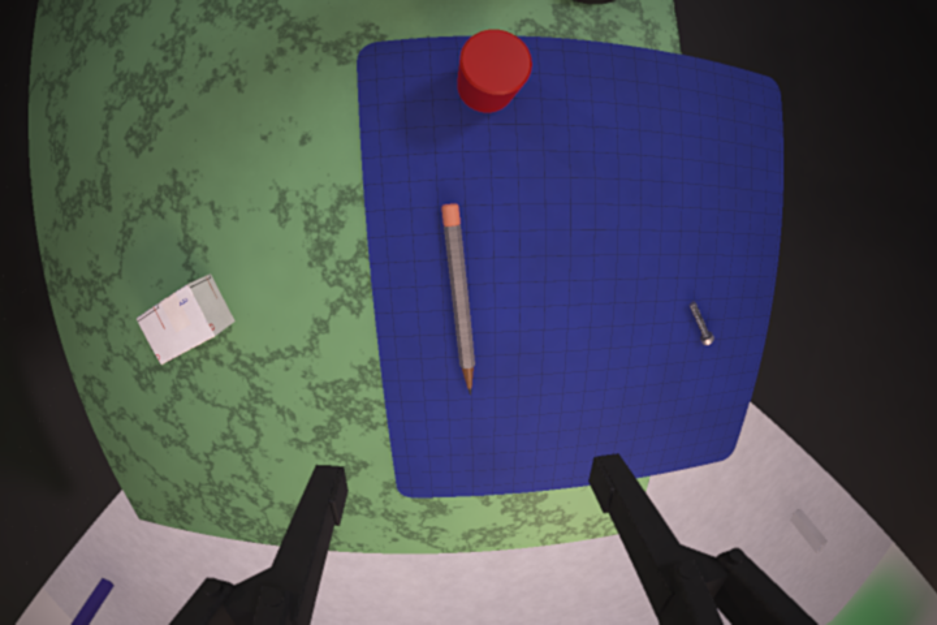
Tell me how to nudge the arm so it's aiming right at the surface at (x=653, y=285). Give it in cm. Aligning the claw with the surface at (x=653, y=285) in the tool frame takes 15 centimetres right and 2 centimetres up.
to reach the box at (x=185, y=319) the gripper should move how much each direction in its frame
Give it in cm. Expressed in the hand's own frame, the displacement to the box at (x=185, y=319) is 19 centimetres left, 0 centimetres up and 15 centimetres forward.
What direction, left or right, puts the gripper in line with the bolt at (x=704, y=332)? Relative to the end effector, the bolt at (x=704, y=332) falls on the right.
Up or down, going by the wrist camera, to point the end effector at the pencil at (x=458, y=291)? Aiming the end effector at the pencil at (x=458, y=291) requires, in the camera image, a move up.
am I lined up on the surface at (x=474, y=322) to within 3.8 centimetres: Yes
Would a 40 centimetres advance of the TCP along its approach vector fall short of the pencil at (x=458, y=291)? No
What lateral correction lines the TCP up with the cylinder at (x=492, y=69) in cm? The lateral offset of the cylinder at (x=492, y=69) from the gripper fingertips is 2 centimetres right.
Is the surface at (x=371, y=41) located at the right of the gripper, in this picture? No
